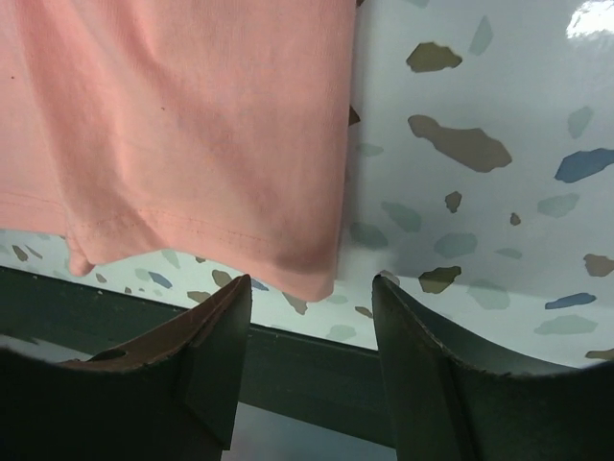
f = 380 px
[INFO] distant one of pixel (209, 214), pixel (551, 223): Pixel (209, 214).
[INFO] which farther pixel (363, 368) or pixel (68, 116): Pixel (363, 368).
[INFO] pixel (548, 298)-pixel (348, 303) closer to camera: Pixel (548, 298).
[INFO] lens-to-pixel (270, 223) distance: 14.7 cm.
